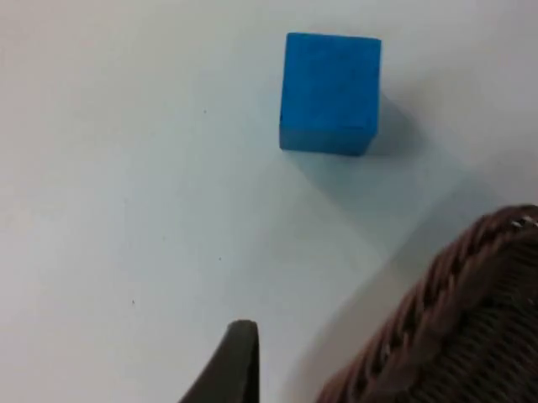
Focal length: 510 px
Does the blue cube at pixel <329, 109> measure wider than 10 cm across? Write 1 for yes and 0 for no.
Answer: 0
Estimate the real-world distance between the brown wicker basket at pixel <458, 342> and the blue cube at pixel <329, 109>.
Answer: 14.0 cm
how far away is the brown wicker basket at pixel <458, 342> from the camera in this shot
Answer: 27.3 cm
